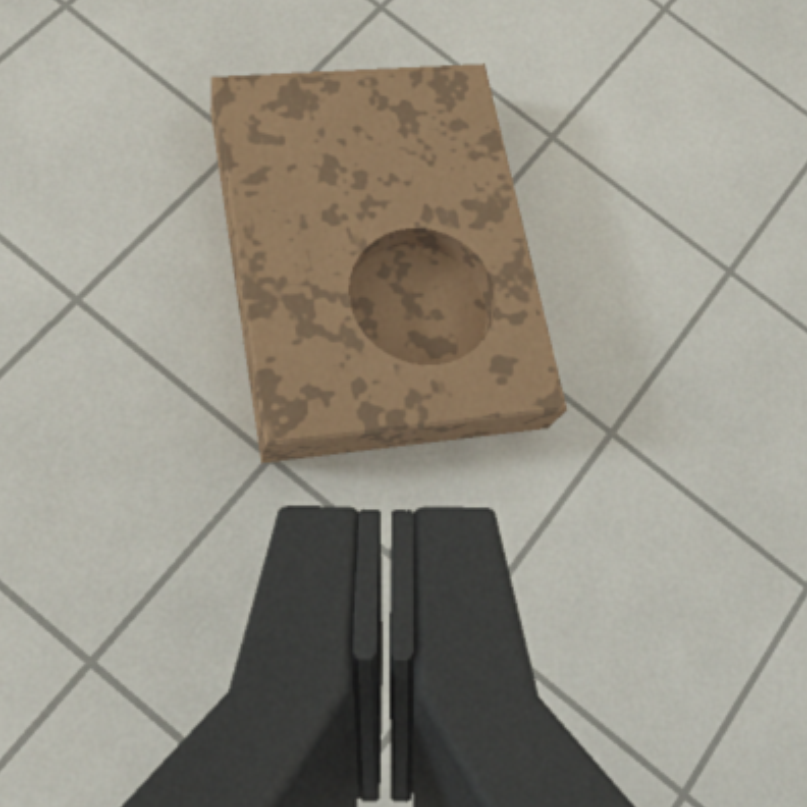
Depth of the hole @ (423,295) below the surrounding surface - 6 millimeters
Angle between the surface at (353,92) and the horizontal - 0 degrees
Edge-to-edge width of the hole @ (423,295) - 24 millimeters
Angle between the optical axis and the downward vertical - 22 degrees
